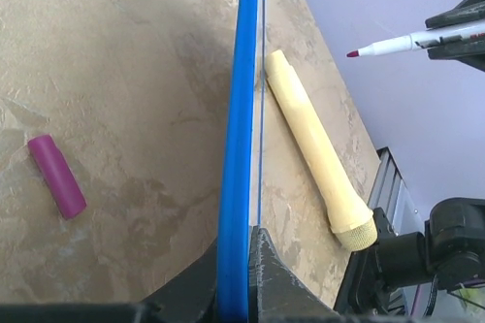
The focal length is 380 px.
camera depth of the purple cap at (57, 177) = 0.18 m.
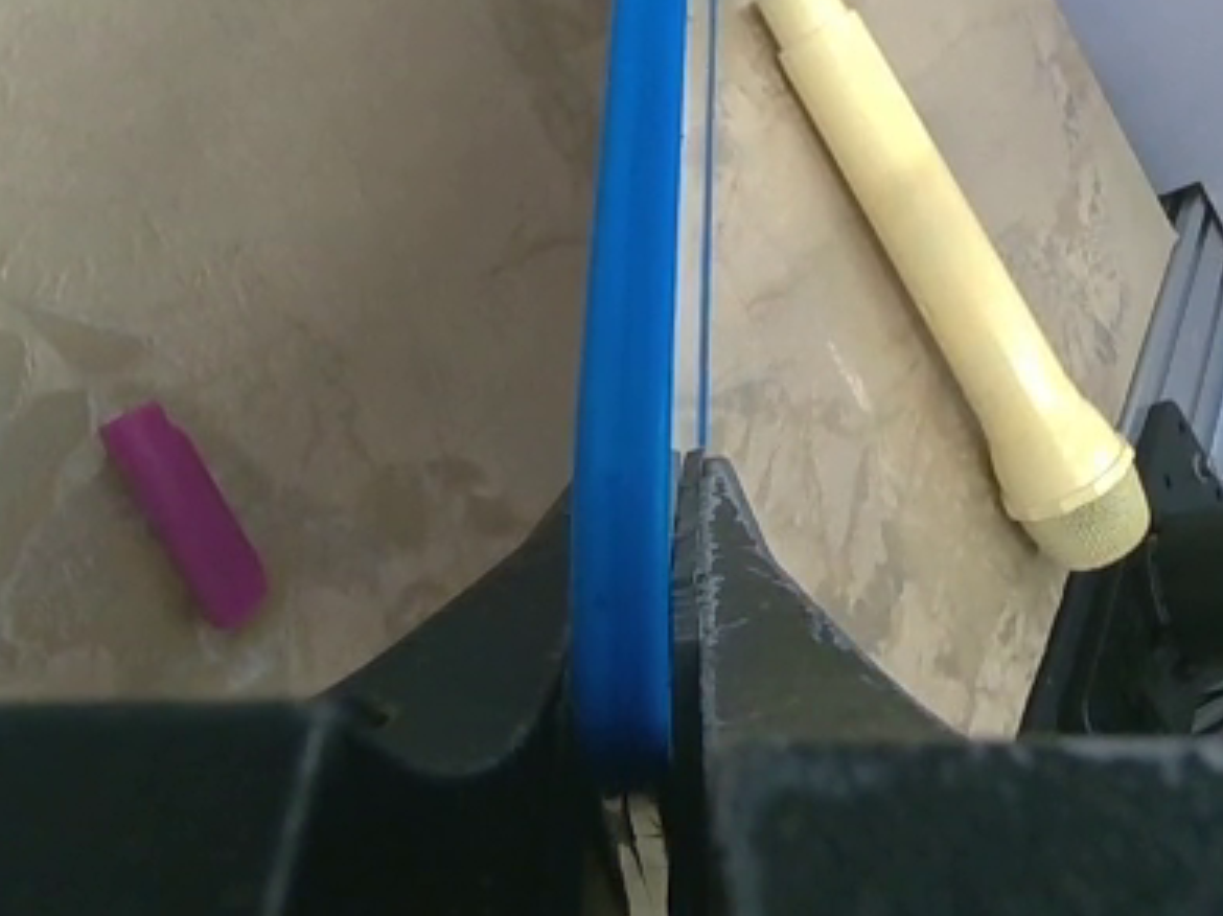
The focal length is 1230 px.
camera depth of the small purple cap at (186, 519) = 0.22 m.
